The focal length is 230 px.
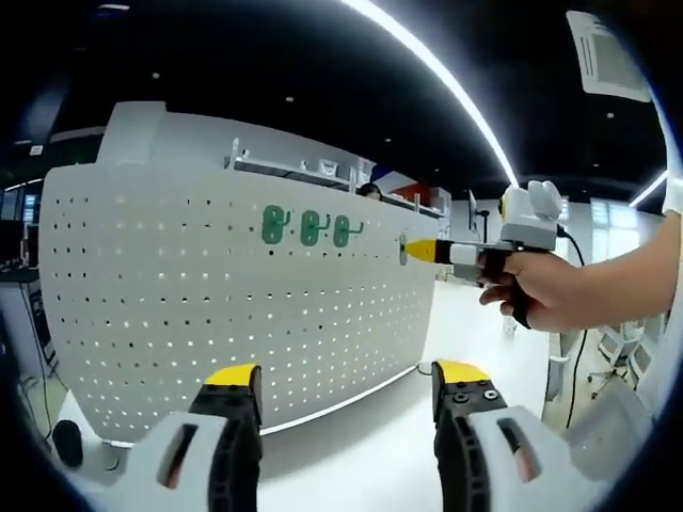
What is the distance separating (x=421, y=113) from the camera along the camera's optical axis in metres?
2.369

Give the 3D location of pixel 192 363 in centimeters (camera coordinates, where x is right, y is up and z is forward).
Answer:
(-17.7, -12.0, 19.9)

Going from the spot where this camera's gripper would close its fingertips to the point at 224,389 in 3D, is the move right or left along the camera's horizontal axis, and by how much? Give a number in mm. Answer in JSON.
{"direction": "left", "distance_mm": 46}

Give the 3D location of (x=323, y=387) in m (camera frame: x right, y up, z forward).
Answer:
(-0.034, -0.209, 0.328)

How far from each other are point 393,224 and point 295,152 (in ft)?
9.684

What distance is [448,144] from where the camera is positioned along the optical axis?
3.022 metres

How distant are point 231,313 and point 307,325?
0.356ft

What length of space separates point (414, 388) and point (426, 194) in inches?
187.23

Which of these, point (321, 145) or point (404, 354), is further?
point (321, 145)

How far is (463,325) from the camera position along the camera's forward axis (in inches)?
32.01

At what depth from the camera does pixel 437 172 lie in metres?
4.041

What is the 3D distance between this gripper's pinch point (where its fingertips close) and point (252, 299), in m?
0.160

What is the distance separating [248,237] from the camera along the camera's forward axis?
0.234m

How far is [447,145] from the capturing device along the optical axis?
3.060 m

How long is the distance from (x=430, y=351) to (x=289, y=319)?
0.499 m

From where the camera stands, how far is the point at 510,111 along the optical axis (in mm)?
1816

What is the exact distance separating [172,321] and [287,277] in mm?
151

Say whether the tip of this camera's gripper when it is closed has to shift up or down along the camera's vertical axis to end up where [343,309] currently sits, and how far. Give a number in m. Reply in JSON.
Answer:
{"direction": "down", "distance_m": 0.024}

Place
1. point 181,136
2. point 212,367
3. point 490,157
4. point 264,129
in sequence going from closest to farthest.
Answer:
point 212,367, point 181,136, point 264,129, point 490,157

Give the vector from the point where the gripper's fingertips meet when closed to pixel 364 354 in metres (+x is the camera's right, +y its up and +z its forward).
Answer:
(0.038, -0.119, 0.256)

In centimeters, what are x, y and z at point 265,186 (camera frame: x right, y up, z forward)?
(-9.1, 8.5, 23.8)

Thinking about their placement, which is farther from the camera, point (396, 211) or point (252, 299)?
point (396, 211)

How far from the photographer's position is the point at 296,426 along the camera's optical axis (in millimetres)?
294

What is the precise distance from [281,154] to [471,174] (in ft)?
12.222

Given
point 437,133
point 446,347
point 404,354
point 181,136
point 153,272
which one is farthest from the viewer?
point 437,133

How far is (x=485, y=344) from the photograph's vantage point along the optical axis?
62.4cm
